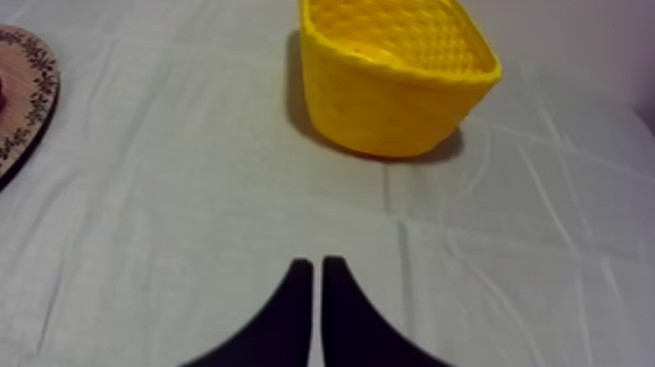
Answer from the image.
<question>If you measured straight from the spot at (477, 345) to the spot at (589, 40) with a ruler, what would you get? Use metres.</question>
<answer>Somewhere around 0.560 metres.</answer>
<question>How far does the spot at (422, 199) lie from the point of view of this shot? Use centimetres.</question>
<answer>Maybe 37.1 centimetres.</answer>
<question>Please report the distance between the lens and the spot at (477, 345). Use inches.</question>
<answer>Somewhere near 11.3 inches.</answer>
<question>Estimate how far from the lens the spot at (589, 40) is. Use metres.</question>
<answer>About 0.593 metres.</answer>
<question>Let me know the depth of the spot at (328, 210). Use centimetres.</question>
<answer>About 33.6 centimetres from the camera.</answer>
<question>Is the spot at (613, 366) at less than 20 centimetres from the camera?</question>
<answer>No</answer>
